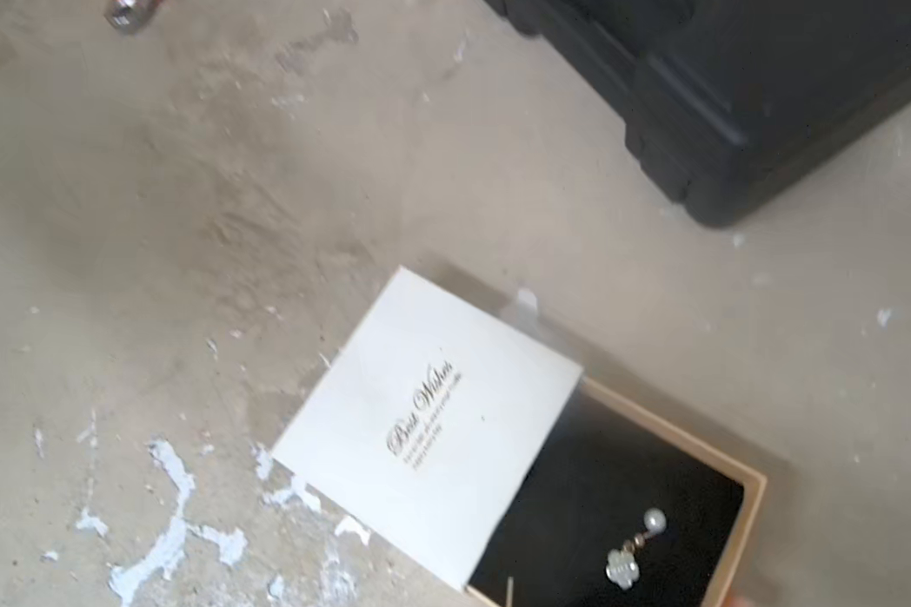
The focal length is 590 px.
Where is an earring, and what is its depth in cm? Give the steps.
Position in the image: (622, 559)
Opposite edges: (610, 580), (665, 518)
Span in pixels = √((665 - 610)² + (580 - 518)²) = 83 px
Physical span ≈ 3.0 cm
Distance from the camera = focal length × physical span / span in pixels = 590 × 3.0 / 83 = 21.3 cm
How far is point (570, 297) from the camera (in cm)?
28.5
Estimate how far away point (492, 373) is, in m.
0.23
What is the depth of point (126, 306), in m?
0.30
